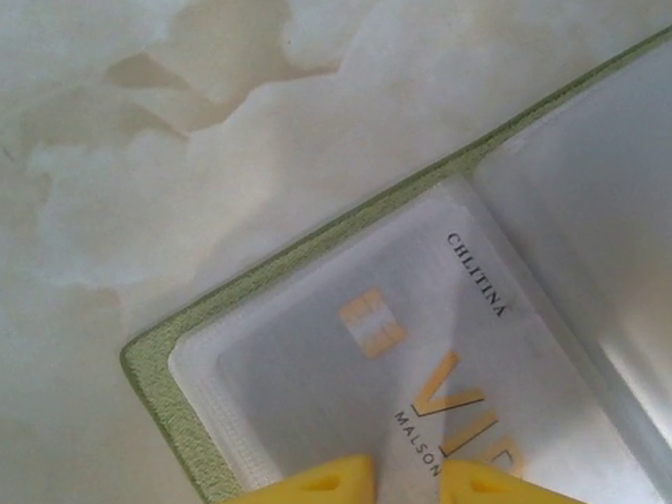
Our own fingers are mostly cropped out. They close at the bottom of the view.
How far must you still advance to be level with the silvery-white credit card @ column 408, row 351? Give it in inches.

0.6 in

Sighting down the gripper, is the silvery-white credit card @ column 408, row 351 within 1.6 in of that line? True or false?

True

